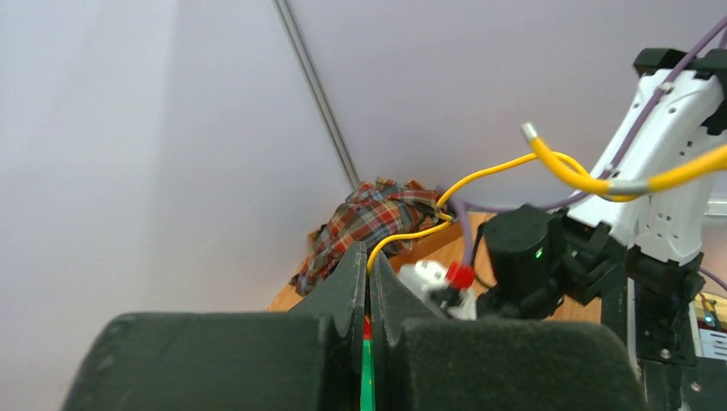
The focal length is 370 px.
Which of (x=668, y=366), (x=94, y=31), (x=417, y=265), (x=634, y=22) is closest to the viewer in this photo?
(x=417, y=265)

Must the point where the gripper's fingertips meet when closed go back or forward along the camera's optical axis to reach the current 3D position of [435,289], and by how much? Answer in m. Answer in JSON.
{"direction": "forward", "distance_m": 0.154}

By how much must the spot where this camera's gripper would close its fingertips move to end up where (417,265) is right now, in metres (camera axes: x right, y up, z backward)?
(0.043, -0.032, -0.182)

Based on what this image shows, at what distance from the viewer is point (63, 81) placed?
56.1 cm

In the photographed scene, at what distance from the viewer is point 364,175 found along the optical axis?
45.67 inches

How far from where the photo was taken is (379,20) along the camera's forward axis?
2.744 ft

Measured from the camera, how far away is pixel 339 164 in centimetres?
114.5

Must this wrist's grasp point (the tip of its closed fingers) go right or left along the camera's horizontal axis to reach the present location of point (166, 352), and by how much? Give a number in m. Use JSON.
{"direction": "left", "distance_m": 0.017}

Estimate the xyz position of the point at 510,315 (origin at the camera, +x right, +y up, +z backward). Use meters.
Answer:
(0.135, -0.102, -0.353)

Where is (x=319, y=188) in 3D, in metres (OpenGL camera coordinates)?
(-0.146, 0.060, -1.072)

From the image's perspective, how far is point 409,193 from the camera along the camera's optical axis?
33.33 inches

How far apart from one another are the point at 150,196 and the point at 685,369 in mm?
907

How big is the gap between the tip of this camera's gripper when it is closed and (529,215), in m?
0.247

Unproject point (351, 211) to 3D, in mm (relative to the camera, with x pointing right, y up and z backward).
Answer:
(-44, -4, -870)

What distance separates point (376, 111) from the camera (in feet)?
3.251

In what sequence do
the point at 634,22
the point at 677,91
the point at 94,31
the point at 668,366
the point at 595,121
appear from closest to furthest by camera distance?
the point at 677,91 < the point at 668,366 < the point at 94,31 < the point at 634,22 < the point at 595,121

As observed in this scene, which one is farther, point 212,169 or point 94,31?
point 212,169

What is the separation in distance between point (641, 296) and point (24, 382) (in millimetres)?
951

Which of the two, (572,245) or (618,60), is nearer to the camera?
(572,245)

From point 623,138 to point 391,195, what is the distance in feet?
1.705

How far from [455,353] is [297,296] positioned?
923 mm

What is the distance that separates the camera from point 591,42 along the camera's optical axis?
684mm

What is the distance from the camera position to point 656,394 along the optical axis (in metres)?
0.517

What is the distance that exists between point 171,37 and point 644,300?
3.116 ft

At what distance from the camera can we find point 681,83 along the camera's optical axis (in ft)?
1.191

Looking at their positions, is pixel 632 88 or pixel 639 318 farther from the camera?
pixel 632 88

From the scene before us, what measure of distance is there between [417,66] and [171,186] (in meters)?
0.593
